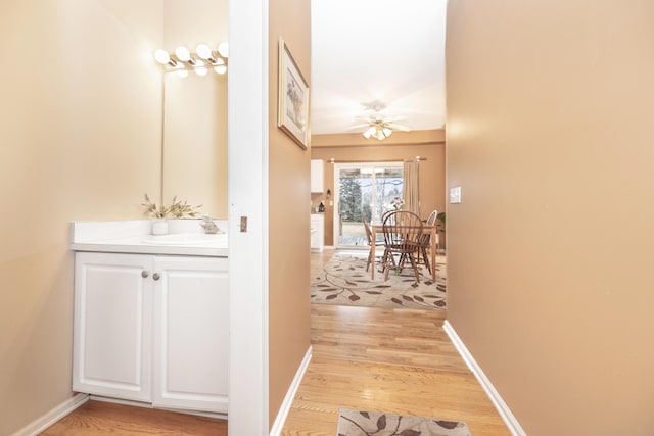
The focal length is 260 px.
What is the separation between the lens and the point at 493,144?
140cm

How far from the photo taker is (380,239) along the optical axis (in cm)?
687

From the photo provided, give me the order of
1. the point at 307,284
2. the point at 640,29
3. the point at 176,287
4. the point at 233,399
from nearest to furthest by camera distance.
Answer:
the point at 640,29 → the point at 233,399 → the point at 176,287 → the point at 307,284

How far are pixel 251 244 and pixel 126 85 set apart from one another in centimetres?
141

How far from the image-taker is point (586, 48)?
800mm

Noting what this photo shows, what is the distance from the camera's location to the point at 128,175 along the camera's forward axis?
161 centimetres

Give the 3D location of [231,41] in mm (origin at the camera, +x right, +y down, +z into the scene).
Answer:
(-355, -656, 978)

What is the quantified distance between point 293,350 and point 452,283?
1350 millimetres

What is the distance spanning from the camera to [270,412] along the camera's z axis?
1072mm

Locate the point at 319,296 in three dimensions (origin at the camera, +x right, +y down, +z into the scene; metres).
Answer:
(-0.09, 0.88, 2.94)

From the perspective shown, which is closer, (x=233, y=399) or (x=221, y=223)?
(x=233, y=399)

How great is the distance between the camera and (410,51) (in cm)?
314

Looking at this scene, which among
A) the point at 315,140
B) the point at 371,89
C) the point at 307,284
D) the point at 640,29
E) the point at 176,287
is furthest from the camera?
the point at 315,140

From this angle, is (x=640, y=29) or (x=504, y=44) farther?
(x=504, y=44)

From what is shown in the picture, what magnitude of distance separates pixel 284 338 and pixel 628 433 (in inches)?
44.5

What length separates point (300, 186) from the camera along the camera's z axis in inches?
61.2

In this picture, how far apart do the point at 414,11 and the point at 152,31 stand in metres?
2.25

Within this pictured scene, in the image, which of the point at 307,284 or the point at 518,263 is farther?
the point at 307,284

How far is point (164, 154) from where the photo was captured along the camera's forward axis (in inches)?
72.7

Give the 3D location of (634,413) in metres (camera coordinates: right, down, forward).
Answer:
(0.77, 0.49, 0.66)

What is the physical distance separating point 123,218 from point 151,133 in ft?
1.96

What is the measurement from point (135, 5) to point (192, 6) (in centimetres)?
35

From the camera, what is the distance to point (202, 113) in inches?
71.7
